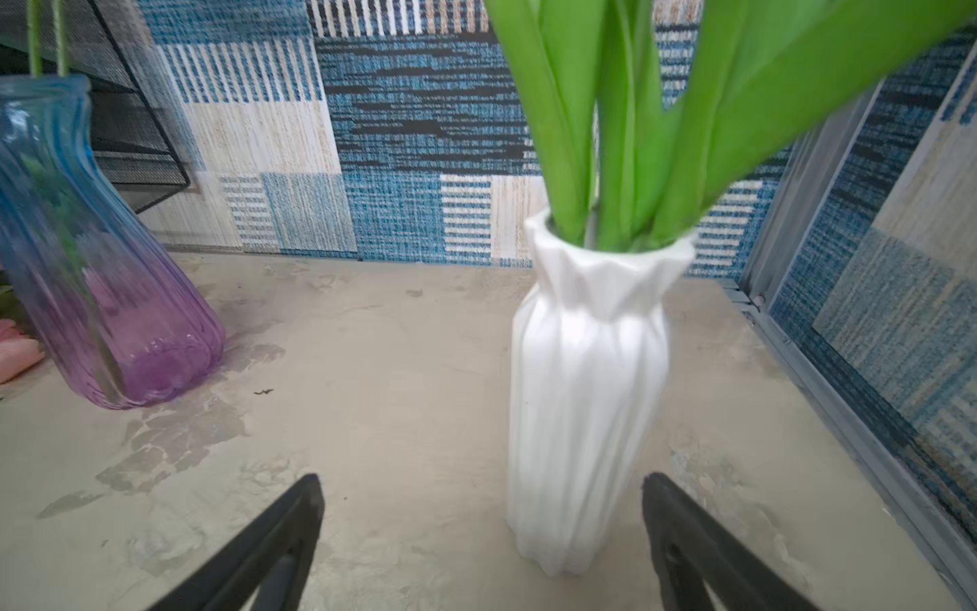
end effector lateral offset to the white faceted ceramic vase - 3 cm right
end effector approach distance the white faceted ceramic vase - 2 cm
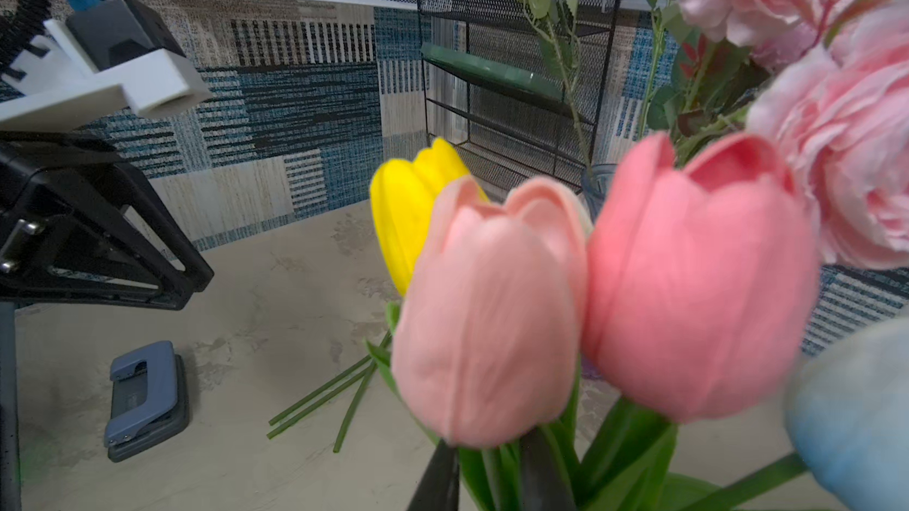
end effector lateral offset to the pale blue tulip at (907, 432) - 7 cm right
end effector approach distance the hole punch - 19 cm
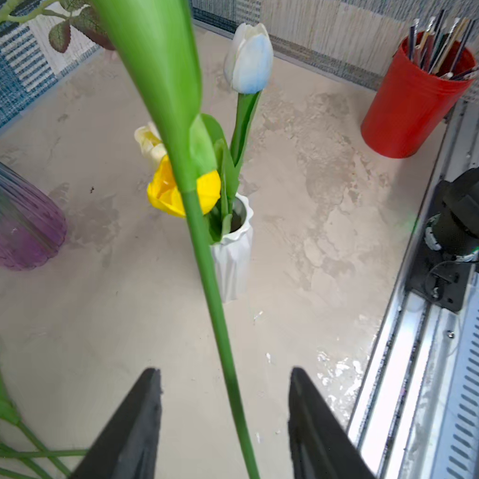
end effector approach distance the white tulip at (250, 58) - 17 cm
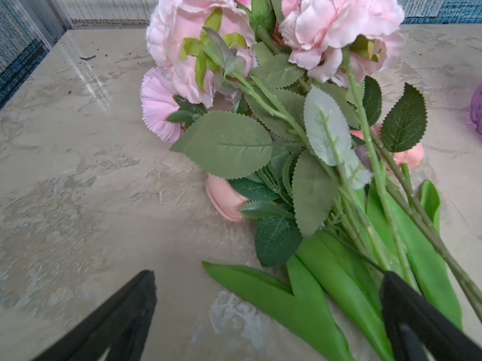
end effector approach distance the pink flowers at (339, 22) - 9 cm
